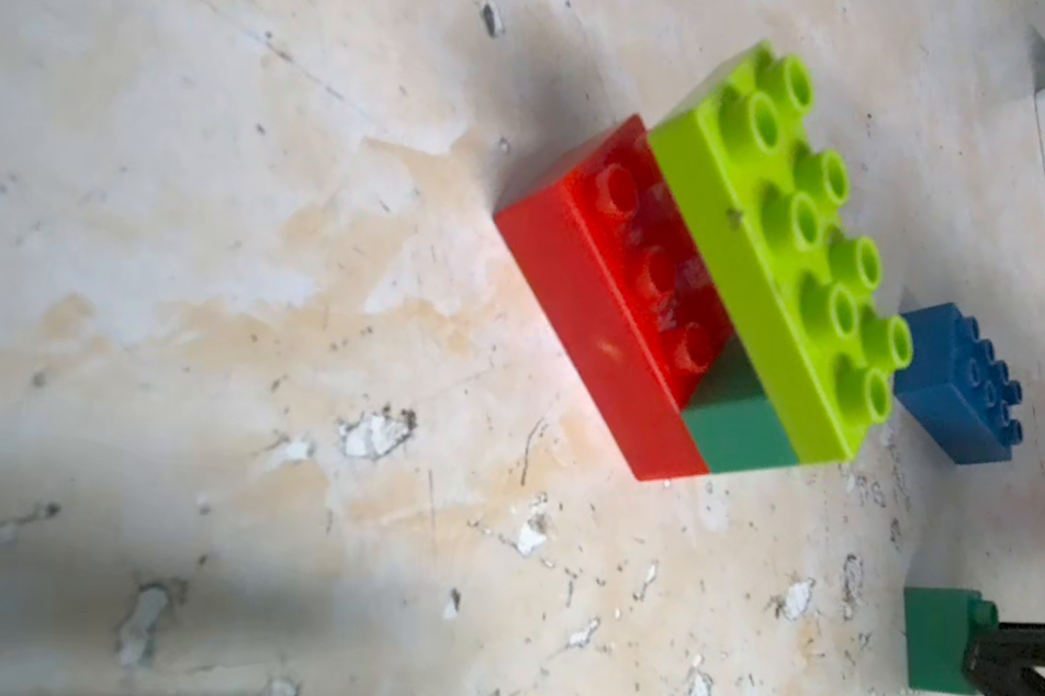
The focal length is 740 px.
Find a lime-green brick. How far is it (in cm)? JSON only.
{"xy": [760, 192], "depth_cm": 11.8}
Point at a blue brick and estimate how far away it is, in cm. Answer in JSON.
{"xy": [957, 389], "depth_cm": 25.4}
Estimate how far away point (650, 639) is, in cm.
16.2
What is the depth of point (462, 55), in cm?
14.5
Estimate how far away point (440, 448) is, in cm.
13.1
